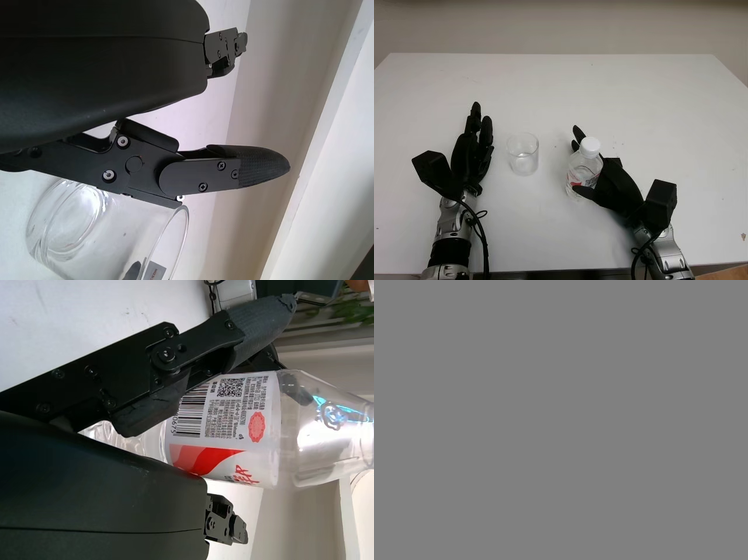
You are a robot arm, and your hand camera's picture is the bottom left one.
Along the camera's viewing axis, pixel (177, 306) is 21.6 cm out.
